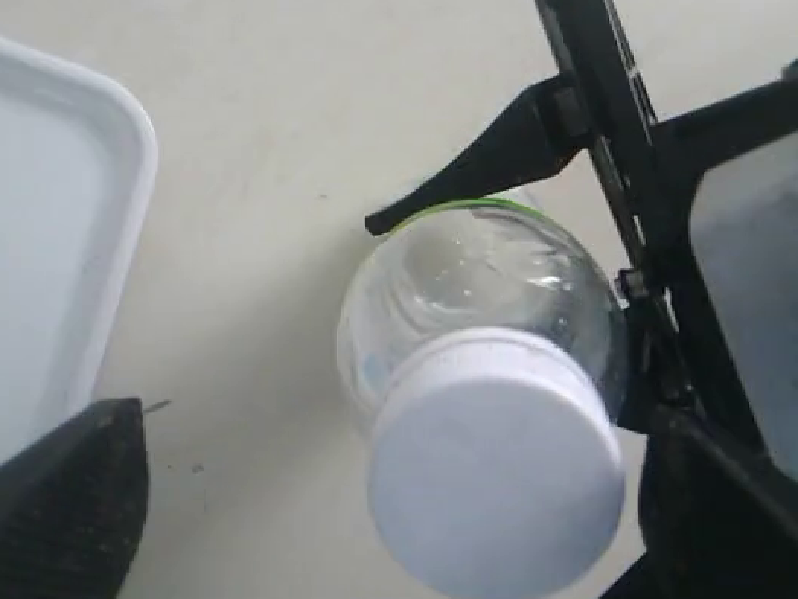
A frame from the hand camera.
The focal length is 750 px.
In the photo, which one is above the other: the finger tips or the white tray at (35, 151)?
the white tray at (35, 151)
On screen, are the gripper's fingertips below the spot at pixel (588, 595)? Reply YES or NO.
NO
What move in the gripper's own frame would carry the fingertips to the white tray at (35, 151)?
left 145 mm, up 6 mm, forward 195 mm
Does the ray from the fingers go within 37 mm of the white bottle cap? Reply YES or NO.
YES
